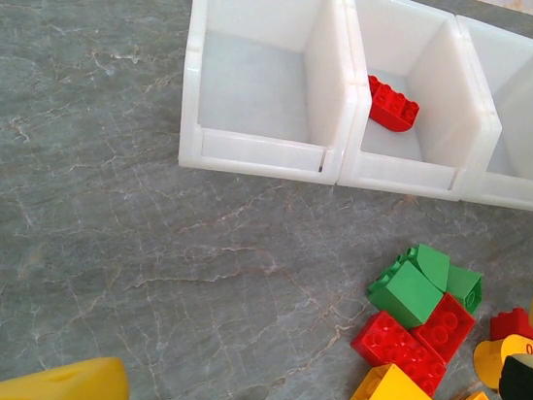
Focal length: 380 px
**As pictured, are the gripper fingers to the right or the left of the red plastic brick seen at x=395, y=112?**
Left

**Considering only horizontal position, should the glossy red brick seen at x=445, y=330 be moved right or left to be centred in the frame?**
Left

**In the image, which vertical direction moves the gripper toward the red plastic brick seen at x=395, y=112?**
Up

